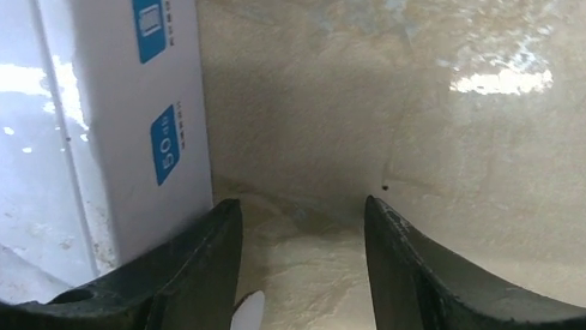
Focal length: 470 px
Relative to the gripper, the box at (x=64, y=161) is on the left.
As far as I can tell, the box is 95 mm from the camera.
